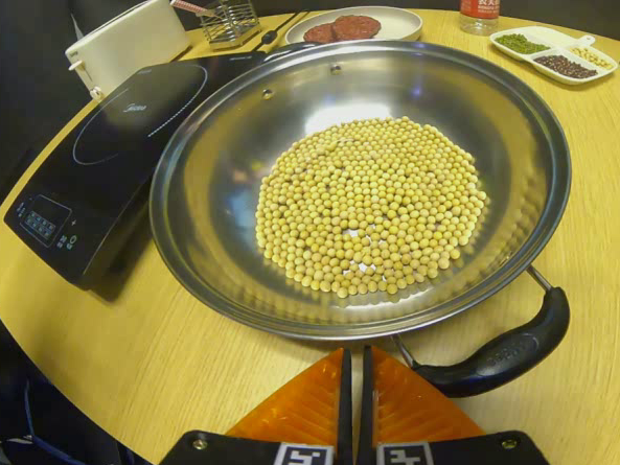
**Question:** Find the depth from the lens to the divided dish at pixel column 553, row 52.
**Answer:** From where the picture was taken, the divided dish at pixel column 553, row 52 is about 29.5 cm away.

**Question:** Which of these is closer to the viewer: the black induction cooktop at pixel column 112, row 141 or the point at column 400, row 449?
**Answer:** When the black induction cooktop at pixel column 112, row 141 and the point at column 400, row 449 are compared by distance to the camera, the closer is the point at column 400, row 449.

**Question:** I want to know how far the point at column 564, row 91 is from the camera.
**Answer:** The range from the camera to the point at column 564, row 91 is 27.0 cm.

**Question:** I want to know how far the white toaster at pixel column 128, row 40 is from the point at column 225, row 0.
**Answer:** Between the white toaster at pixel column 128, row 40 and the point at column 225, row 0, the distance is 20.3 cm.

